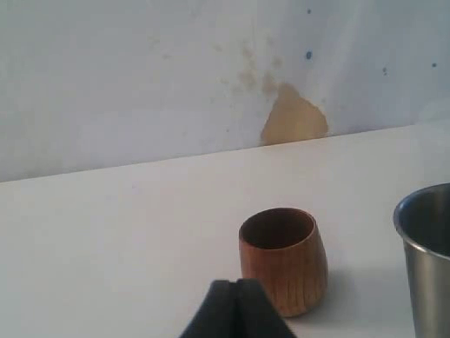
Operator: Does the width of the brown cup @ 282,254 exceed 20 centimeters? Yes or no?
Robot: No.
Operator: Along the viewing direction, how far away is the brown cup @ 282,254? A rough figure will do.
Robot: 0.32 meters.
